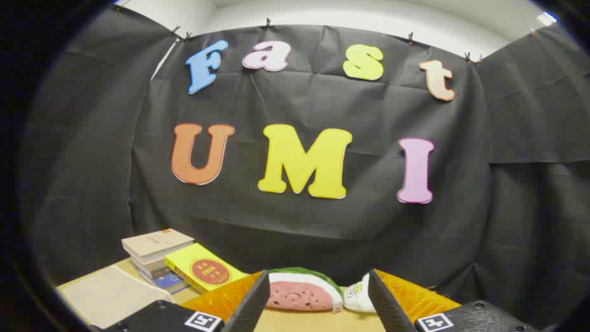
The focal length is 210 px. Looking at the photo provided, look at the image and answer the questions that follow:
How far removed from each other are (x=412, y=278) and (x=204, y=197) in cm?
102.9

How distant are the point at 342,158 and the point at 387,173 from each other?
19.4 cm

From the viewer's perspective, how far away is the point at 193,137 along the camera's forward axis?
2.912 feet

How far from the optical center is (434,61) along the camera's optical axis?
77.6 centimetres

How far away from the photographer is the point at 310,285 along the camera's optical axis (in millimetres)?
471

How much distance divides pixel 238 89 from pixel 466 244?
1374mm

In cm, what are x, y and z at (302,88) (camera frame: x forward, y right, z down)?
(83.9, 2.2, -38.6)

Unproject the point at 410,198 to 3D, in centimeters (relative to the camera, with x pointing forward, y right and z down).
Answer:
(73.1, 46.2, 14.7)

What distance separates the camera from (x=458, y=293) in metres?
0.570

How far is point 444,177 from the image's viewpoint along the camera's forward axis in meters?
0.724

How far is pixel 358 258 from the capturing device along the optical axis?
740 mm

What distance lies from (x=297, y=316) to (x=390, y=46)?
137.4cm

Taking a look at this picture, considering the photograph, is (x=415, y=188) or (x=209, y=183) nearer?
(x=415, y=188)

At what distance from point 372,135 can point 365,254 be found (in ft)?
1.858

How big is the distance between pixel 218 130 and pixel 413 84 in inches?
36.61

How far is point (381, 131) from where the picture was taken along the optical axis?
785mm

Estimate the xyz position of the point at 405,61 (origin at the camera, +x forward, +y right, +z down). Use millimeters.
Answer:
(807, 527, -631)

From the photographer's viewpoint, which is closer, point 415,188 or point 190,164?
point 415,188

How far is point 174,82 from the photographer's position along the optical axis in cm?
92.3

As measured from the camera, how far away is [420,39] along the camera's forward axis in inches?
31.95

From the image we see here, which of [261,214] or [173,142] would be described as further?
[173,142]
